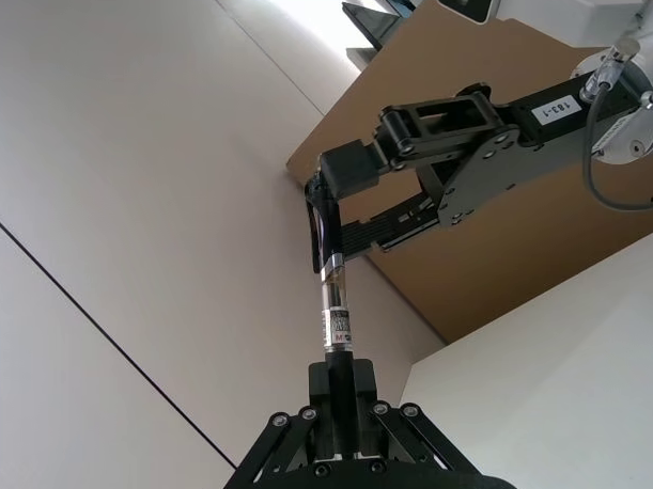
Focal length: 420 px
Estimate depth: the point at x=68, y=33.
72.3 cm
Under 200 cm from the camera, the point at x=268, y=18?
yes
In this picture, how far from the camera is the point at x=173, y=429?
51.6 cm
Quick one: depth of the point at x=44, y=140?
59.7 cm
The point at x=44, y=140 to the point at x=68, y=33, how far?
25.9 cm
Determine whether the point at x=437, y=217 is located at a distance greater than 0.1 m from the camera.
yes
